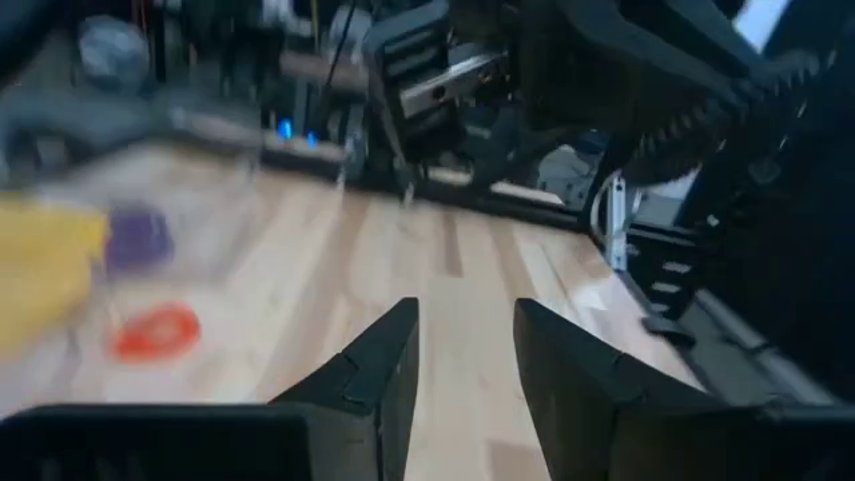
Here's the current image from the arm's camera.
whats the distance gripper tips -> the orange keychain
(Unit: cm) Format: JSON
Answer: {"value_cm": 31.6}
